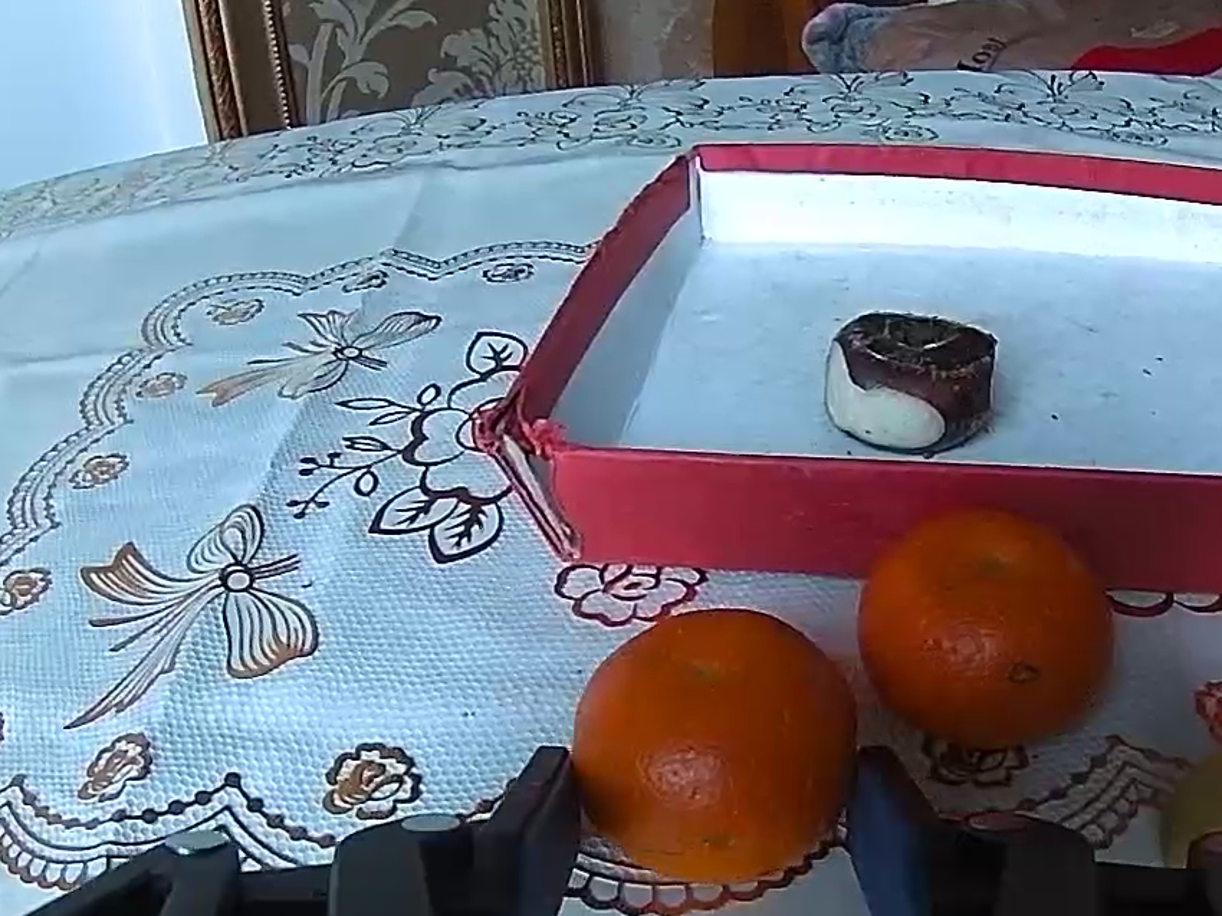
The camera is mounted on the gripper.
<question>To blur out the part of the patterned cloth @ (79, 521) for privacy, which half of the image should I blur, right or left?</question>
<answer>left</answer>
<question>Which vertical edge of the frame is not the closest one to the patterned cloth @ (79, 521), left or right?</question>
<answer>right</answer>
